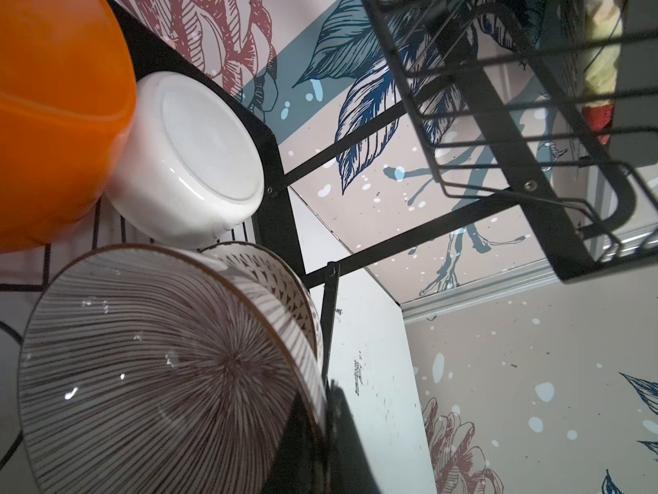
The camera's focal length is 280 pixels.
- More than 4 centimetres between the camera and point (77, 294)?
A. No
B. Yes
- B. Yes
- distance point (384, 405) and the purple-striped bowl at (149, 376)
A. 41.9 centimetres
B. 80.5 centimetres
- A. 41.9 centimetres
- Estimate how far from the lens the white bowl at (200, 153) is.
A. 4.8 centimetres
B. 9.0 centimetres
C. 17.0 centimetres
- C. 17.0 centimetres
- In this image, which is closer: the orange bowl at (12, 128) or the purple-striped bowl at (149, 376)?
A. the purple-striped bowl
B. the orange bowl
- B. the orange bowl
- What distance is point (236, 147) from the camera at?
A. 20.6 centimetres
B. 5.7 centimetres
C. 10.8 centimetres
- A. 20.6 centimetres
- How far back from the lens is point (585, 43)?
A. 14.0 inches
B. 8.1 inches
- B. 8.1 inches
